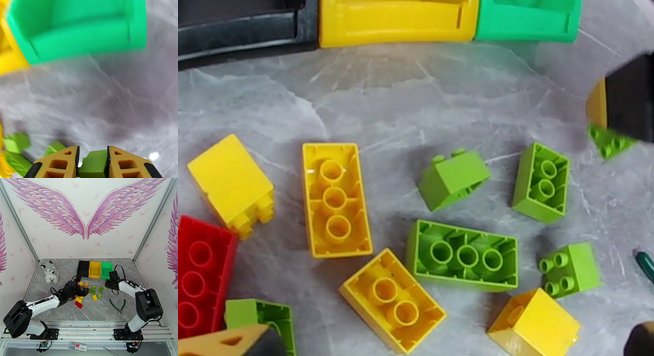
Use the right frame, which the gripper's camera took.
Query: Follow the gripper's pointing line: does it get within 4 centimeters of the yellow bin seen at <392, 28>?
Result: Nope.
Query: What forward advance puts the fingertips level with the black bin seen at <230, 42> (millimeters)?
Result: About 155 millimeters.
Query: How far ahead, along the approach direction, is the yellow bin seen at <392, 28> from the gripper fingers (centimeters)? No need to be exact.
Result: About 21 centimeters.
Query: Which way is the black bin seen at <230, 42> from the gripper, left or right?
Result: Left.
